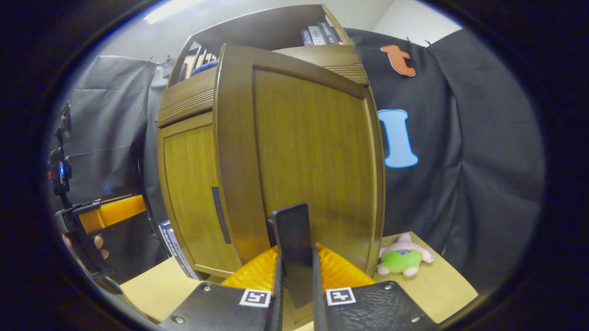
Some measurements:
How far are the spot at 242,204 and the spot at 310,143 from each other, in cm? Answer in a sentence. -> The segment joining the spot at 242,204 and the spot at 310,143 has a length of 10.7 centimetres.
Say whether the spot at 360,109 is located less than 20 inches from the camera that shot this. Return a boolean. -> true
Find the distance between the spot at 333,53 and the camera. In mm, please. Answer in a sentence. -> Along the camera's viewing axis, the spot at 333,53 is 282 millimetres out.
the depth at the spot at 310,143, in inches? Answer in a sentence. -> The estimated depth of the spot at 310,143 from the camera is 7.5 inches.
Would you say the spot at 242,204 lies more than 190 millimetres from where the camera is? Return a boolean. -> false
